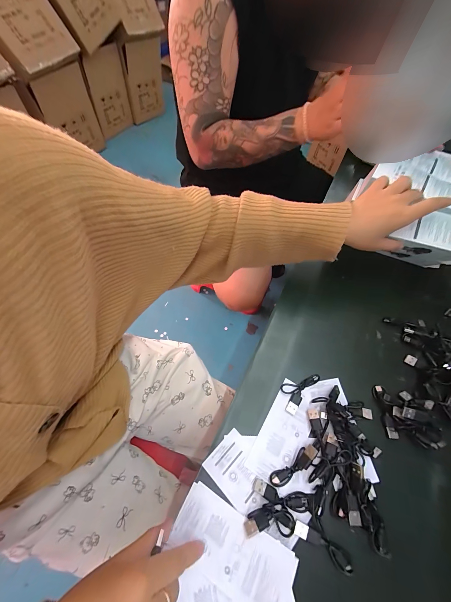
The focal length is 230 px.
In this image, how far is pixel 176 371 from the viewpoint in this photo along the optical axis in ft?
1.483

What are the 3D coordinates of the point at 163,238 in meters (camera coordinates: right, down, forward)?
(-0.078, -0.078, 0.294)

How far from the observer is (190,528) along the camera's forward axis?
0.806 ft

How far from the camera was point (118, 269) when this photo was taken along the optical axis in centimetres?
28.7

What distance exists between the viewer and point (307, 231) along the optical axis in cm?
32.0

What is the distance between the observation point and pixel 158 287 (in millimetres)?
363

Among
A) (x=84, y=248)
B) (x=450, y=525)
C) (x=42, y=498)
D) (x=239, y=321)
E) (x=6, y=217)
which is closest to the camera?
(x=6, y=217)

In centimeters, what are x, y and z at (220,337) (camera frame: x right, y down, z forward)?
(-2.4, 17.9, 114.5)

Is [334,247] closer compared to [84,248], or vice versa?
[84,248]

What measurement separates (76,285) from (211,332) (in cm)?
95.4

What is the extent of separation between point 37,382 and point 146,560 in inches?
6.97

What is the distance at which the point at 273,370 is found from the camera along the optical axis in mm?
337

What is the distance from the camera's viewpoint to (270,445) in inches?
11.38

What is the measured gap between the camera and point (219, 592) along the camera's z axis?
0.217 meters

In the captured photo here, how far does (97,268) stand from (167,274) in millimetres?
106

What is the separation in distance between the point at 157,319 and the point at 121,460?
790 millimetres

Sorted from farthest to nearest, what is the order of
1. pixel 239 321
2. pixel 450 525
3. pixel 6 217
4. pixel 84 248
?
pixel 239 321 → pixel 450 525 → pixel 84 248 → pixel 6 217

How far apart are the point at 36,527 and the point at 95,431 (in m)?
0.157

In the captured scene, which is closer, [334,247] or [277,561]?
[277,561]

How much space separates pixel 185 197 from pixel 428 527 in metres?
0.481

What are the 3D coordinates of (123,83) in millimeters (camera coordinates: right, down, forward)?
(-771, -1654, 1774)

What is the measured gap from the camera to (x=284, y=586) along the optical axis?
218mm

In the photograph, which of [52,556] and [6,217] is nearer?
[6,217]
